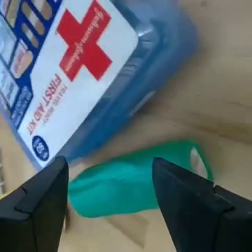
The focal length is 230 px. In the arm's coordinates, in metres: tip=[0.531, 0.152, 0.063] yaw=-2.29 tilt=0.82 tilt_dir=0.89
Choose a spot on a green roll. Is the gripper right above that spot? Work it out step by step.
Green roll: at (134, 187)
Going straight down, the gripper lands at: (177, 131)
Error right in the picture ≈ -0.008 m
Error up in the picture ≈ -0.031 m
Picture right, in the arm's axes = (cos(yaw), sin(yaw)) = (cos(-2.29), sin(-2.29)) = (-0.659, -0.752)
Picture up, in the arm's axes = (-sin(yaw), cos(yaw)) = (0.752, -0.659)
Move = error right × picture right + error up × picture up = -0.008 × (-0.659, -0.752) + (-0.031) × (0.752, -0.659) = (-0.018, 0.026) m
New position = tip + move = (0.531, 0.152) + (-0.018, 0.026) = (0.513, 0.178) m
Distance to move = √((-0.018)² + 0.026²) = 0.032 m
Lined up (within 0.02 m)? 0.032 ≥ 0.02, so no
